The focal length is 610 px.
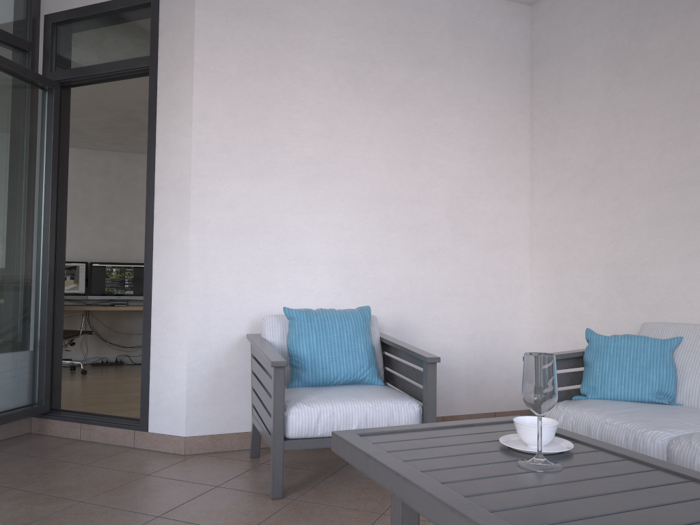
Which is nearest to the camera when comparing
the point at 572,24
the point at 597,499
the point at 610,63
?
the point at 597,499

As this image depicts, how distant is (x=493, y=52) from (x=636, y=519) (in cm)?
352

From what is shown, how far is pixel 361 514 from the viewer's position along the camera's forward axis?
245cm

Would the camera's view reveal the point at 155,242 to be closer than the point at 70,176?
Yes

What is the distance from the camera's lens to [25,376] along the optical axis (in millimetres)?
3524

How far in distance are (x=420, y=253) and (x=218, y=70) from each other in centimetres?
163

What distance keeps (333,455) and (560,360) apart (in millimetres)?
1300

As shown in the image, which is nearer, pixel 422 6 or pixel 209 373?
pixel 209 373

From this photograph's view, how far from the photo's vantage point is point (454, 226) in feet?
13.0

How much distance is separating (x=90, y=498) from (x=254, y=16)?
2.65 meters

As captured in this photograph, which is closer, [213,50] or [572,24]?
[213,50]

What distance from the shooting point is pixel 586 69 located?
147 inches

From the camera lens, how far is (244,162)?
11.3 feet

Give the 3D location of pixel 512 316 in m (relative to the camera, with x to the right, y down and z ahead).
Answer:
(1.10, 0.36, 4.10)

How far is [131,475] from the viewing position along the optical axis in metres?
2.91

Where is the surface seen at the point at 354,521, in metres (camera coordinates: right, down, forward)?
(0.02, 1.02, 2.37)

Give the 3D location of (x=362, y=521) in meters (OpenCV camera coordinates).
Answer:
(0.05, 1.02, 2.38)

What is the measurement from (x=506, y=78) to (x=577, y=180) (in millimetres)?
906

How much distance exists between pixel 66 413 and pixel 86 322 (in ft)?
13.7

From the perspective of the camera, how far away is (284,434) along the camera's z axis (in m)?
2.63

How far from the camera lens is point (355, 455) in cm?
169

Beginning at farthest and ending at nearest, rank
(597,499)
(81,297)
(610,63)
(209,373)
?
(81,297)
(610,63)
(209,373)
(597,499)

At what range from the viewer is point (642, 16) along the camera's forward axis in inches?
132
